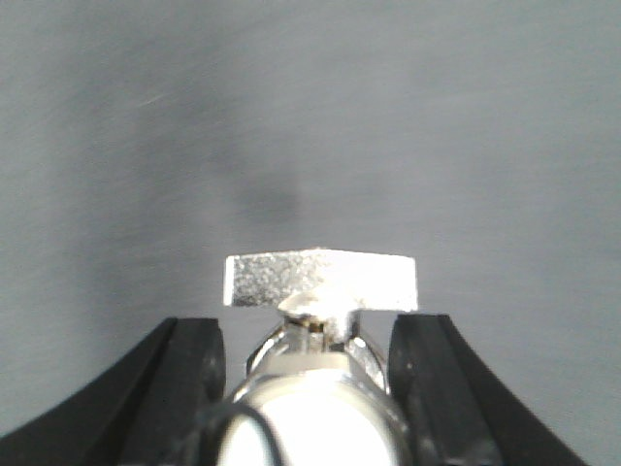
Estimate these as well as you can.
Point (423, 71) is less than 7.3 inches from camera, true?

no

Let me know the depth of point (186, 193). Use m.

Point (186, 193) sits about 0.27 meters away.

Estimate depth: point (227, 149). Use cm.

Its depth is about 27 centimeters.

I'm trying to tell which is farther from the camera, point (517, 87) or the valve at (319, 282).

Point (517, 87) is the more distant one.

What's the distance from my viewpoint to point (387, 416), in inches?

That's 3 inches.

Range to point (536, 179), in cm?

Depth: 27 centimeters.

